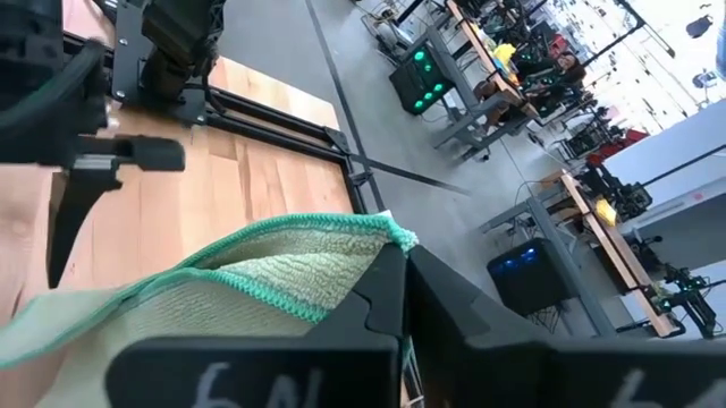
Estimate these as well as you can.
Between the surface at (543,92) and the surface at (85,167), the one that comes first in depth is the surface at (85,167).
Between the surface at (238,179) and the surface at (340,101), the one that comes first in depth is the surface at (238,179).
Between the surface at (31,362) and the surface at (474,111), the one that comes first in depth is the surface at (31,362).
The surface at (399,155) is at a depth of 3.1 m.
The direct distance between the surface at (474,111) and the surface at (85,167) works out to 3.5 m.
